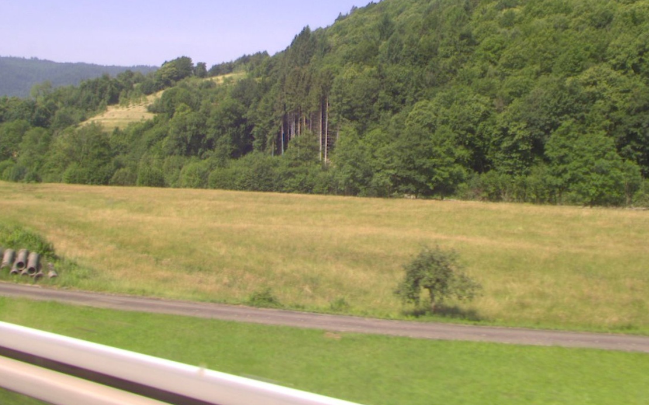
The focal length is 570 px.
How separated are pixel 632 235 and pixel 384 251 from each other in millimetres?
33513

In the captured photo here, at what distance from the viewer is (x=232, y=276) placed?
49920mm

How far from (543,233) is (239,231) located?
38.3 m

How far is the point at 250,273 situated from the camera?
5051 centimetres

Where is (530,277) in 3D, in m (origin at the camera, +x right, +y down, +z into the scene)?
(16.81, 5.85, 48.82)

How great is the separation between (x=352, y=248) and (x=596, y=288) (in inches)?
833

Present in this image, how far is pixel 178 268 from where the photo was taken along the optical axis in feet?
170

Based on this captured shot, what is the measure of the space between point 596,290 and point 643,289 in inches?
156

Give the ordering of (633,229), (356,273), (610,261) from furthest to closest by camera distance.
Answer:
(633,229) → (610,261) → (356,273)

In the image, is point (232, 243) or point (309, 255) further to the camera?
point (232, 243)

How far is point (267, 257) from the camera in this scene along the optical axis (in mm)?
55058

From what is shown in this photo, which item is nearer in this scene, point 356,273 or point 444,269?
point 444,269

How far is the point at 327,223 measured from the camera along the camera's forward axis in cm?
7925

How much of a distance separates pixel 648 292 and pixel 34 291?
143 ft

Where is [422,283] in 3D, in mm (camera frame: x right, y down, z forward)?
(5846, 4686, 35756)

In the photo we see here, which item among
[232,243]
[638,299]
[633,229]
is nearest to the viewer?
[638,299]

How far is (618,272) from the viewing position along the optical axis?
49.7m

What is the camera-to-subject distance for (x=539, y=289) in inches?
1787

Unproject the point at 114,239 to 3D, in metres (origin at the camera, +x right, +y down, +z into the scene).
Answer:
(-23.53, 4.02, 63.07)

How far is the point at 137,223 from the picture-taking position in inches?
2782

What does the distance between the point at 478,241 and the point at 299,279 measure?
22913 millimetres

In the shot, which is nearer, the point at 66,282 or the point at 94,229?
the point at 66,282

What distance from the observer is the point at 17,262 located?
38950mm
